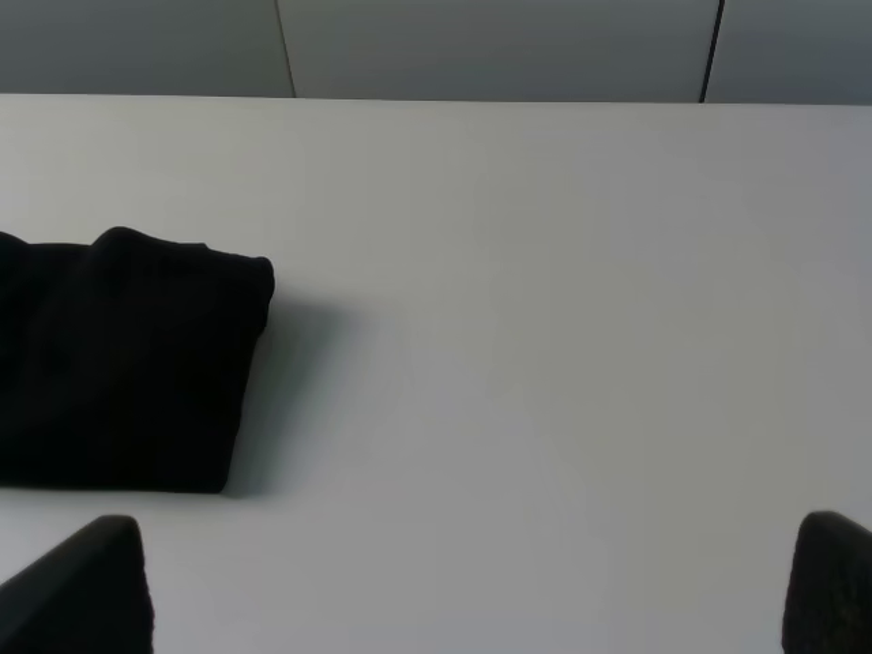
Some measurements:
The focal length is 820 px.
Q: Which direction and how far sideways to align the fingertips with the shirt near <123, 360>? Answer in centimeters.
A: 16.7 cm to the left
